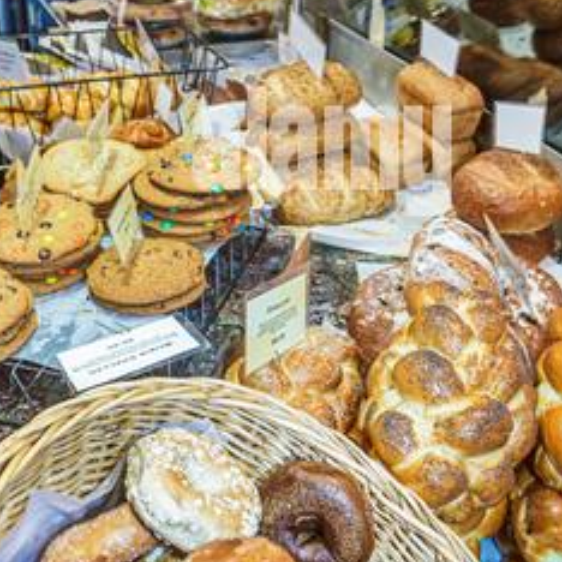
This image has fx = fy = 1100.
How far from the brown paper tag at (30, 190) is the braided challah bread at (455, 411)? (in cm) 55.7
Order the point at (303, 488) and the stacked cookie at (42, 243) by distance to the camera: which is closest? point at (303, 488)
How far does the glass partition at (498, 6) lie from the point of view of this shot? (in cm) 164.8
For this photo, is the brown paper tag at (30, 190) or the braided challah bread at (455, 411) closer to the camera? braided challah bread
